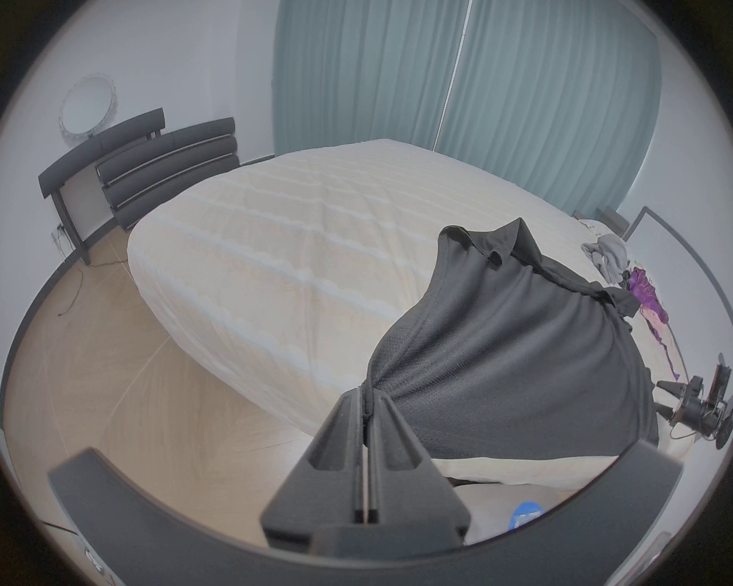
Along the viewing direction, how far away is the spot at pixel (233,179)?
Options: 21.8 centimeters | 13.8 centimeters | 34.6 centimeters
34.6 centimeters
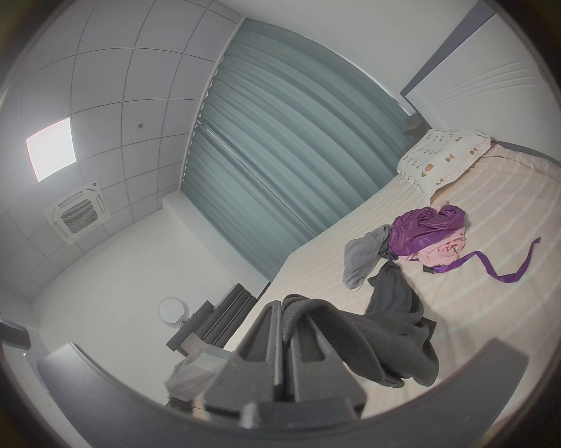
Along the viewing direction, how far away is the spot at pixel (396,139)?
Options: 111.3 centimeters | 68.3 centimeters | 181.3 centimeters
111.3 centimeters
